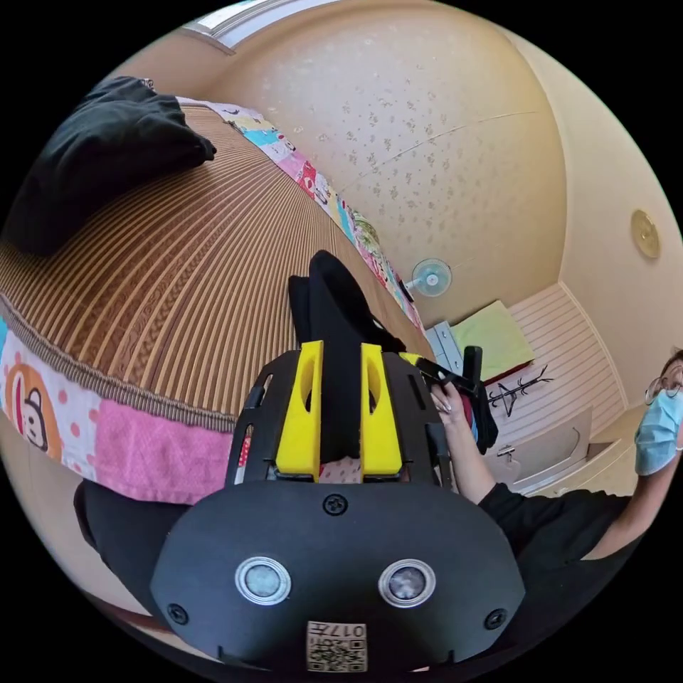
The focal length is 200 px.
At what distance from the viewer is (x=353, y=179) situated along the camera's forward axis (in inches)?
49.09

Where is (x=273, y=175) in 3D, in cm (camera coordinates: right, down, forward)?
(-24.3, -60.0, 51.7)

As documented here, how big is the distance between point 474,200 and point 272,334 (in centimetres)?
214.7

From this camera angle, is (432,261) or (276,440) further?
(432,261)

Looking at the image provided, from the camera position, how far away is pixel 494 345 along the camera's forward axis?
2194mm

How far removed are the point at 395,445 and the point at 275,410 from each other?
0.050 m

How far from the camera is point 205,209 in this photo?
0.232 metres

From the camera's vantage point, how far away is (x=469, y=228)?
5.096ft

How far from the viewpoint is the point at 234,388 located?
0.187 metres

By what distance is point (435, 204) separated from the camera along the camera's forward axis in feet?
4.602

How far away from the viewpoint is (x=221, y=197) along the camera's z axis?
274mm

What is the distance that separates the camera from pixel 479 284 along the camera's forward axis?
2135 mm

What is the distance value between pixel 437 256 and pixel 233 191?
2071mm

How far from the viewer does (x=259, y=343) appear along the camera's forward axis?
0.792 feet

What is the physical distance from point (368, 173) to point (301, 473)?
1826 mm

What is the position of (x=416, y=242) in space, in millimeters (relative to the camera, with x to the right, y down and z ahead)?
(717, -1033, 1739)

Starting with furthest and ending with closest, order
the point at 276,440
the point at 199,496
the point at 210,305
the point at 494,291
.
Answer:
the point at 494,291 → the point at 210,305 → the point at 199,496 → the point at 276,440

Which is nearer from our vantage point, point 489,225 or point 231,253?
point 231,253

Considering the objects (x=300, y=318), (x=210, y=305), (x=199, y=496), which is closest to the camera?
(x=199, y=496)

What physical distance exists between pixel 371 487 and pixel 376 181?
1843 mm

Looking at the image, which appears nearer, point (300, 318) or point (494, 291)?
point (300, 318)

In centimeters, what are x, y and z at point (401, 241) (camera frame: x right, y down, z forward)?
(55.9, -102.6, 172.9)

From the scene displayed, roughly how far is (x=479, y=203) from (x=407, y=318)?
1424 millimetres
